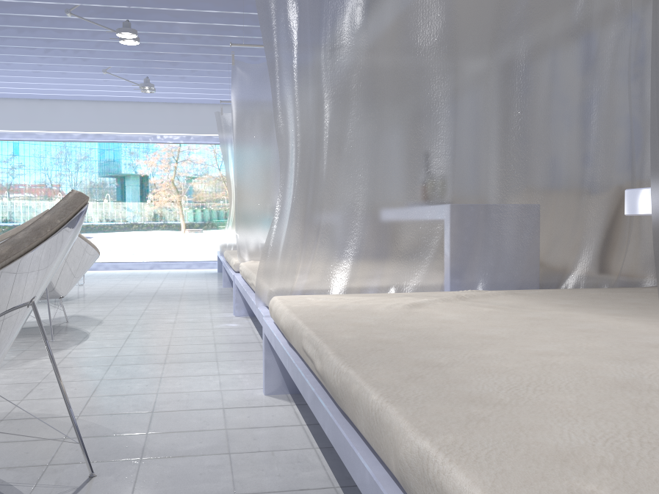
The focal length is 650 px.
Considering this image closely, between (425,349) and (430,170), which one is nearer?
(425,349)

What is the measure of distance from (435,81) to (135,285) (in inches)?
208

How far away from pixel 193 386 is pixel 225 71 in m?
5.89

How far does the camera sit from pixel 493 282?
2766 millimetres

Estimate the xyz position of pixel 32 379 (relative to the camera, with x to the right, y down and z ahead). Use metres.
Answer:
(-1.28, 0.57, 2.78)

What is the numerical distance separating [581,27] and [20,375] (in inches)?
113

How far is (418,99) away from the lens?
268 centimetres

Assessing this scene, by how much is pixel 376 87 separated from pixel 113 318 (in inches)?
114

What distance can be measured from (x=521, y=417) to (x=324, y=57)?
2.00m

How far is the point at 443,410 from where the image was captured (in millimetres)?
930

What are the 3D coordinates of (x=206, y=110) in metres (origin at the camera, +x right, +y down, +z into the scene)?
(-1.82, -2.02, 9.56)

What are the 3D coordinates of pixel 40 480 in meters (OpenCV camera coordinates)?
(-0.75, 0.61, 1.68)

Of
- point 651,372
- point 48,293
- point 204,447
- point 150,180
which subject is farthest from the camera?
point 150,180

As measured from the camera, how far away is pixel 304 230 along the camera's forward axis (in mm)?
2577

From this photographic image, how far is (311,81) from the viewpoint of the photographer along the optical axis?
2591 mm

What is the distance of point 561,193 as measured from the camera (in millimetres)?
2808

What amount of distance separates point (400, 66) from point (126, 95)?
23.5 ft

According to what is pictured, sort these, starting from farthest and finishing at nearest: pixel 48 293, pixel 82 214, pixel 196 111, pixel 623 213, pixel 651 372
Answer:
pixel 196 111 > pixel 48 293 > pixel 623 213 > pixel 82 214 > pixel 651 372

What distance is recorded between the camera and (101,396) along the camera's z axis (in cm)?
251

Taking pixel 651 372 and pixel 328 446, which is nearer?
pixel 651 372

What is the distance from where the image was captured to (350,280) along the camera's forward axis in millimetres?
2600

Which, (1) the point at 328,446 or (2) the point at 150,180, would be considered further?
(2) the point at 150,180

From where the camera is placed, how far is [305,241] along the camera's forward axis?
2.59 m
